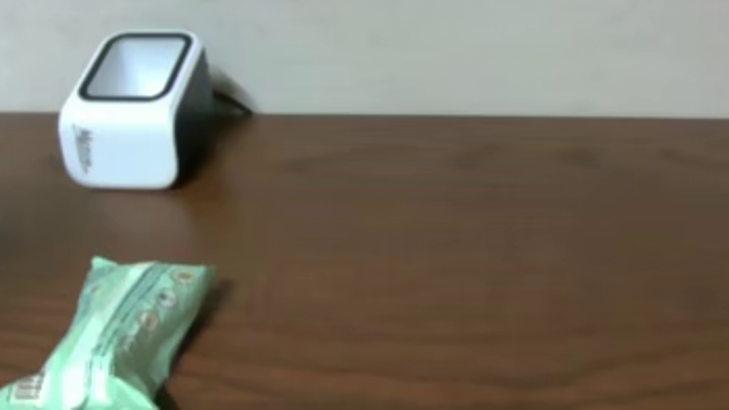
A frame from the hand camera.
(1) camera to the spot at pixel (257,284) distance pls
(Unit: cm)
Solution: 39.5cm
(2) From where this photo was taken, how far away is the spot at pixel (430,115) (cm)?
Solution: 59.5cm
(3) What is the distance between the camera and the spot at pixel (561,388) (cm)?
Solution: 30.8cm
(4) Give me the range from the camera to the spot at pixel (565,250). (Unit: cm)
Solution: 40.5cm
